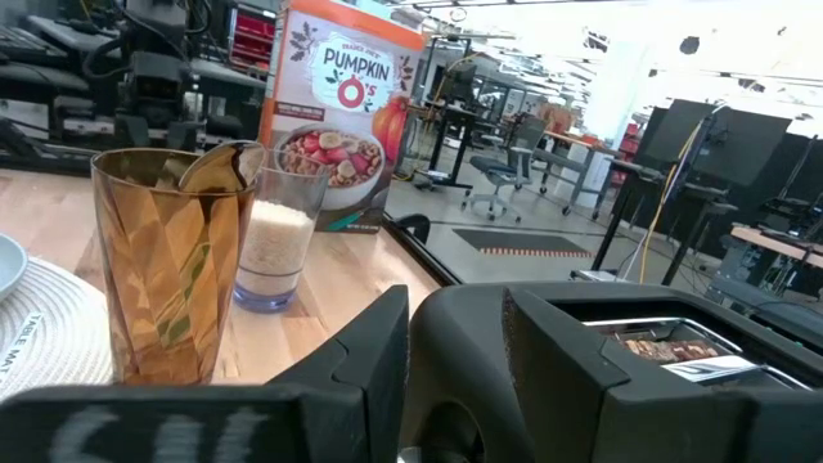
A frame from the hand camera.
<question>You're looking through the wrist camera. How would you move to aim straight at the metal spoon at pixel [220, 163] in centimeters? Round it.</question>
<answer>left 13 cm; up 1 cm</answer>
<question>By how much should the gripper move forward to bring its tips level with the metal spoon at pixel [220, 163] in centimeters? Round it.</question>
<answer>about 16 cm</answer>
